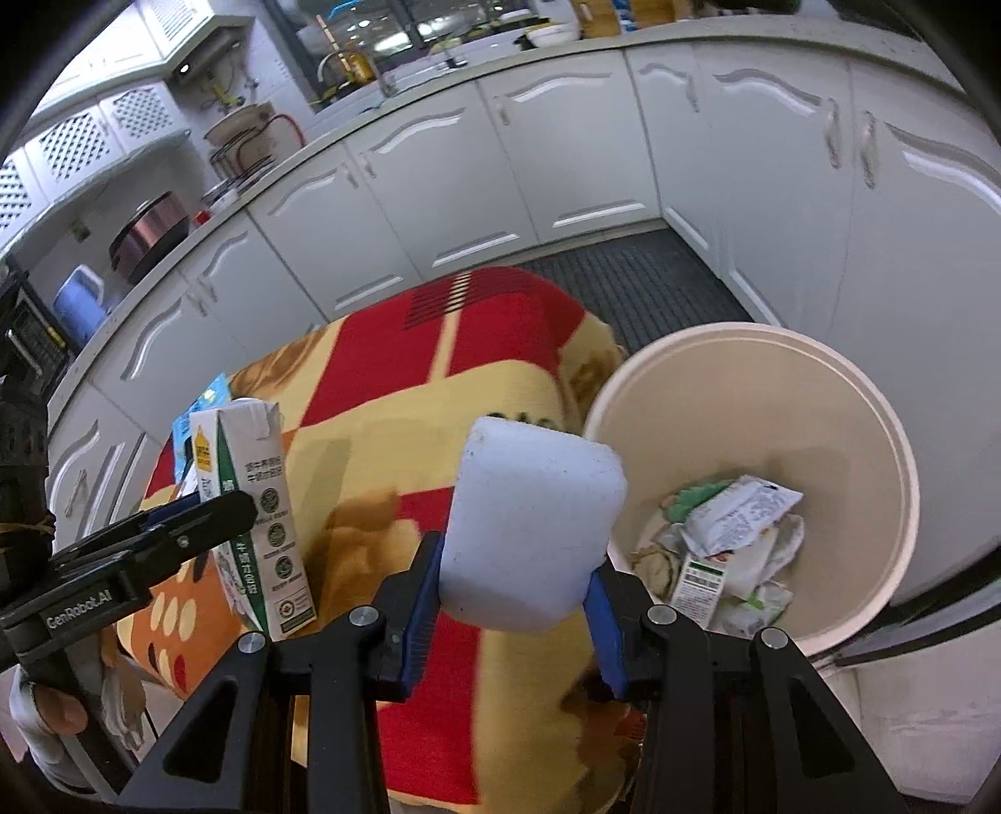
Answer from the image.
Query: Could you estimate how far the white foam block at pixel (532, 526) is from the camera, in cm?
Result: It's 9.0 cm away.
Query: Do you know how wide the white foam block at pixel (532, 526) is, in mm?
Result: 40 mm wide.
